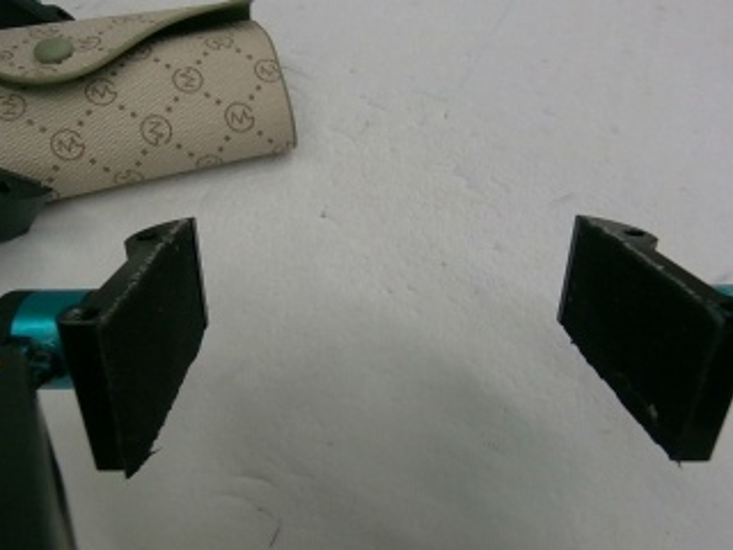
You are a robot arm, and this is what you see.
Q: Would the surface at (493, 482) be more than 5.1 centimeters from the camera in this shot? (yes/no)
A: Yes.
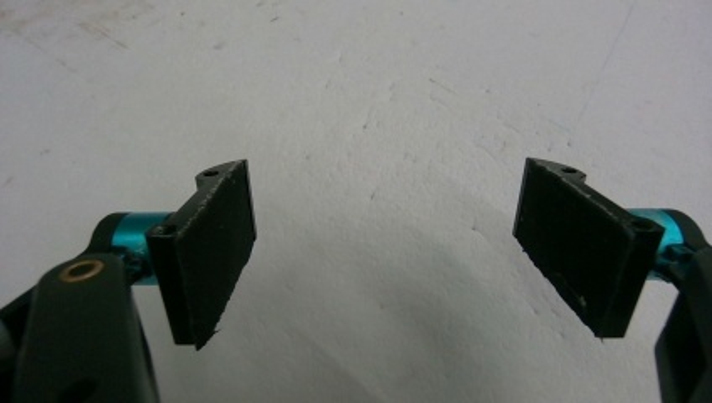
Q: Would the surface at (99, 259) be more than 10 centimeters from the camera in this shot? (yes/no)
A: No.
